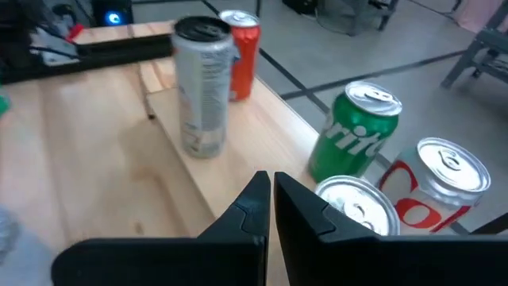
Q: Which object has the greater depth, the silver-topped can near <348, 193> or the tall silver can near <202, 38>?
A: the tall silver can
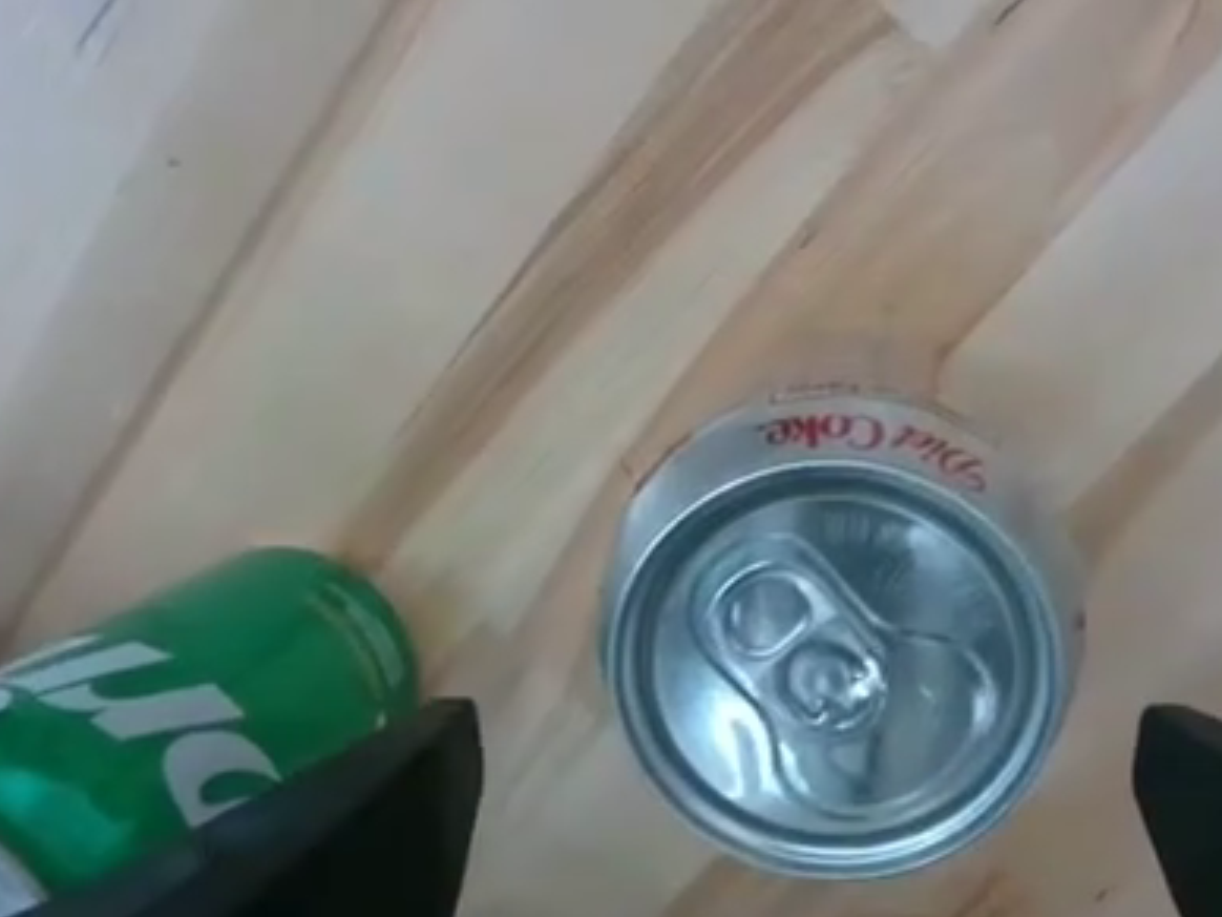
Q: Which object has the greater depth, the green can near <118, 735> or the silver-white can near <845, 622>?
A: the green can
